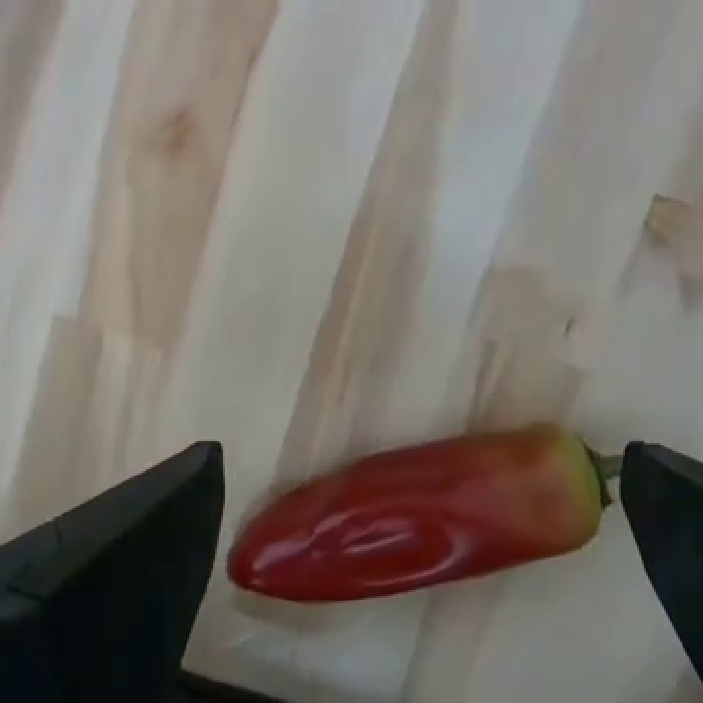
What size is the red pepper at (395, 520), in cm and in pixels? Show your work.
True size ≈ 12.1 cm
Edge pixels: (229, 554), (604, 479)
Size in the image = √((604 - 229)² + (554 - 479)²) = 382 px
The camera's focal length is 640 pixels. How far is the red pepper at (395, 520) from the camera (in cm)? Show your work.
Depth = focal length · true size / size in the image = 640 · 12.1 / 382 = 20.3 cm
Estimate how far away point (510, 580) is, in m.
0.22
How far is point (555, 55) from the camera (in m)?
0.20
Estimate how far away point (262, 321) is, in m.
0.21
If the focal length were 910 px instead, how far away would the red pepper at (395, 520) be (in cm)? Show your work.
Depth = focal length · true size / size in the image = 910 · 12.1 / 382 = 28.8 cm
